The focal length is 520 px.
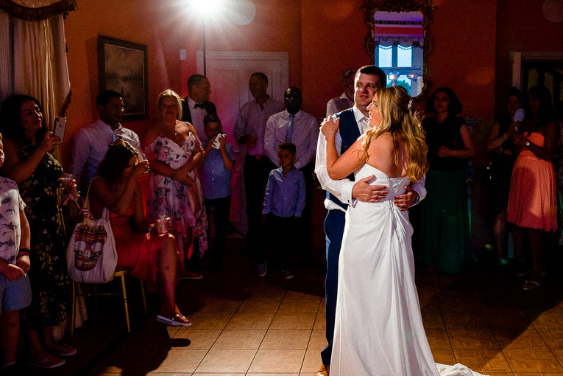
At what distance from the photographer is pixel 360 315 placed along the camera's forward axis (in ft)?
8.53

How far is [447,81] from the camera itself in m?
5.85

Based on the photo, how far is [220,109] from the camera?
656 centimetres

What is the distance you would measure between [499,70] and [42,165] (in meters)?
5.11

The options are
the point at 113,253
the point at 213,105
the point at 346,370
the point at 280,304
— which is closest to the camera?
the point at 346,370

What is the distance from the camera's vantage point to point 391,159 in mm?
2549

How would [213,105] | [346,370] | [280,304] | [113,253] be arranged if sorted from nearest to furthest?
[346,370] → [113,253] → [280,304] → [213,105]

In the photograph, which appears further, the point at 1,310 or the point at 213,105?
the point at 213,105

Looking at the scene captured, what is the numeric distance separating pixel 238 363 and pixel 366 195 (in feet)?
4.92

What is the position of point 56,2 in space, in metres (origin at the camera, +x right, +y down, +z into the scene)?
(-1.53, -1.26, 3.54)

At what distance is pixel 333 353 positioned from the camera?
270 cm

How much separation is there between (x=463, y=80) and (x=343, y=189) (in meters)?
3.79

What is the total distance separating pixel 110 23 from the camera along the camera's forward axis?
4.64m

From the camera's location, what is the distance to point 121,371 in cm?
330

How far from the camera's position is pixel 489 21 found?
568 centimetres

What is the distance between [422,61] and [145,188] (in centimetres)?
337

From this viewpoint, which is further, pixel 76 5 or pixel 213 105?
pixel 213 105

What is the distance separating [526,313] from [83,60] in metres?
4.05

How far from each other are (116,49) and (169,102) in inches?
29.8

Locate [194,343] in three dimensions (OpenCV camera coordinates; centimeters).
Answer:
(-59, 106, 365)

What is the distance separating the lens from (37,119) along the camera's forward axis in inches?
127

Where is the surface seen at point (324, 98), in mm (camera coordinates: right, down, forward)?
(510, -1047, 5981)

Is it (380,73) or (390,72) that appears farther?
(390,72)
